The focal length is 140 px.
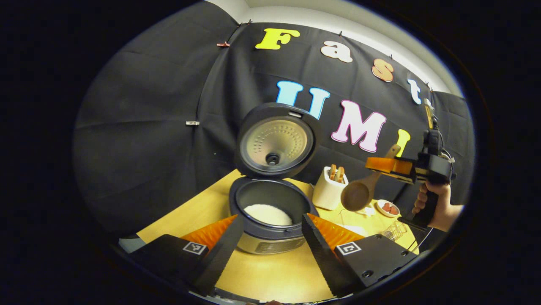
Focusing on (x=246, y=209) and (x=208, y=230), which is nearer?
(x=208, y=230)

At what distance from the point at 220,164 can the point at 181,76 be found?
735 millimetres

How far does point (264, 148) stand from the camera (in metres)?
0.376

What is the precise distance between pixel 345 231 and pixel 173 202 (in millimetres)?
1060

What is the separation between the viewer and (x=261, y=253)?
0.244 meters

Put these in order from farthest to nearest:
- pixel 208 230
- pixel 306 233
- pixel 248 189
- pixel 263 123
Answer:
1. pixel 248 189
2. pixel 263 123
3. pixel 306 233
4. pixel 208 230

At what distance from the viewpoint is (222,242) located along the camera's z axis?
0.081m

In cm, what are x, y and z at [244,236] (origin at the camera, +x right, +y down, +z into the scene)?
(-5.5, 18.5, 22.3)

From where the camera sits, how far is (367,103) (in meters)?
0.646

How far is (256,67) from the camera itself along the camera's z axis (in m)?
0.721

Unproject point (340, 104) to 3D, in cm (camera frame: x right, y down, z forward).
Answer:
(42.0, -34.9, 69.6)

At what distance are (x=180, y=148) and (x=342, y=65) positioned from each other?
1.234 metres

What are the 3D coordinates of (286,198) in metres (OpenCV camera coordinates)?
(0.046, 0.157, 0.418)

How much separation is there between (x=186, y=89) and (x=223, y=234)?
0.879m

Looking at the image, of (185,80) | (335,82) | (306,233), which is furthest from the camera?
(335,82)

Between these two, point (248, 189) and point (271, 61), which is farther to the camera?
point (271, 61)

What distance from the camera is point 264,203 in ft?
1.428

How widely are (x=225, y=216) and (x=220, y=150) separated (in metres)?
0.593

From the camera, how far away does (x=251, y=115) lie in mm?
285

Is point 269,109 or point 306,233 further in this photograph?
point 269,109

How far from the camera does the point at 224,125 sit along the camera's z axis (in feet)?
2.740

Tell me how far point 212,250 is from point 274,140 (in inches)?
12.84

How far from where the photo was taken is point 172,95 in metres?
0.533
